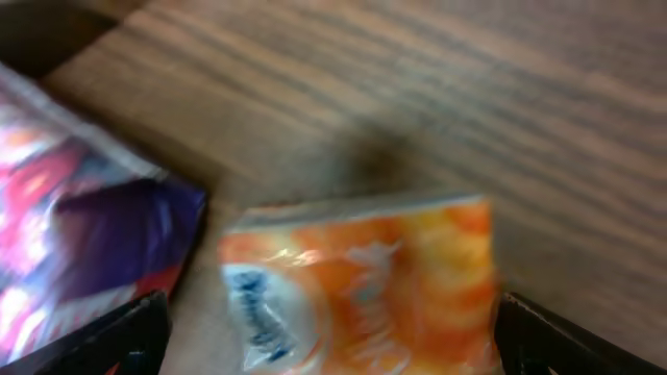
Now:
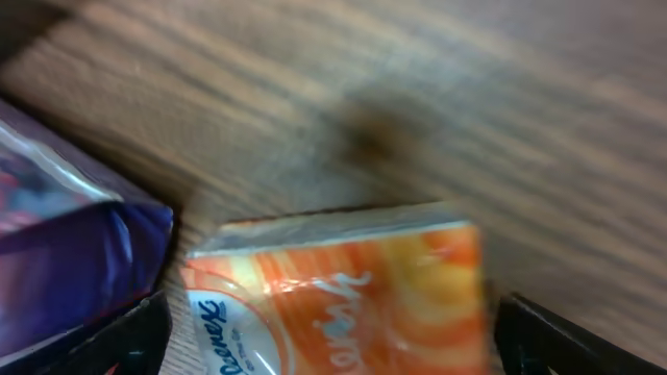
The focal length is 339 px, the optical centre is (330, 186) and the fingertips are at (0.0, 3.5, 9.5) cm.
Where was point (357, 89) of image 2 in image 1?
[370, 85]
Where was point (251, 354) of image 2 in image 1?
[285, 322]
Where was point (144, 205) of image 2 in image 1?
[180, 186]
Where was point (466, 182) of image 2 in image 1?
[472, 168]
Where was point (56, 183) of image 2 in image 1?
[110, 160]
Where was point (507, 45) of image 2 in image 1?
[506, 43]
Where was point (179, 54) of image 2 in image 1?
[209, 54]
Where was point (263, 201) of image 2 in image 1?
[284, 188]
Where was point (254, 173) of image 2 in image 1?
[276, 161]
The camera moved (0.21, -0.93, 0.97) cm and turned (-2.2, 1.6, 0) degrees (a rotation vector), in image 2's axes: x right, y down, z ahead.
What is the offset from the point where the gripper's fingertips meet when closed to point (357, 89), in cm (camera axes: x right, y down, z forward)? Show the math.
Match in image 1: (370, 85)
Lens distortion: small
Corrected for the turn = (370, 85) rotated by (2.2, -1.6, 0) degrees = (361, 71)
Shift in y = 71 - 89 = -18 px
Pixels from centre = 71 - 186 = -115 px
Depth = (focal length * move down - pixels from centre * move ahead) / shift = (339 * (-0.93) - (-115) * 0.97) / (-18) = (-315.27 - (-111.55)) / (-18) = -203.72 / (-18) = 11.3 cm
Right of the camera = (x - centre x) * depth / focal length = (357 - 330) * 11.3 / 339 = 0.9 cm
Down from the camera = (y - centre y) * depth / focal length = (89 - 186) * 11.3 / 339 = -3.2 cm
Offset = (right, down, depth) - fingertips = (0.9, -3.2, 11.3) - (0.0, 3.5, 9.5) = (0.9, -6.7, 1.8) cm
Between the fingers? no
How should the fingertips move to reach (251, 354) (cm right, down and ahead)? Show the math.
Match in image 1: (285, 322)
Lens distortion: small
Corrected for the turn = (285, 322) rotated by (2.2, -1.6, 0) degrees = (276, 308)
Shift in y = 308 - 354 = -46 px
Pixels from centre = 308 - 186 = 122 px
Depth = (focal length * move down - pixels from centre * move ahead) / shift = (339 * (-0.93) - 122 * 0.97) / (-46) = (-315.27 - 118.34) / (-46) = -433.61 / (-46) = 9.4 cm
Right of the camera = (x - centre x) * depth / focal length = (251 - 330) * 9.4 / 339 = -2.2 cm
Down from the camera = (y - centre y) * depth / focal length = (354 - 186) * 9.4 / 339 = 4.7 cm
Offset = (right, down, depth) - fingertips = (-2.2, 4.7, 9.4) - (0.0, 3.5, 9.5) = (-2.2, 1.2, -0.1) cm
Between the fingers? maybe
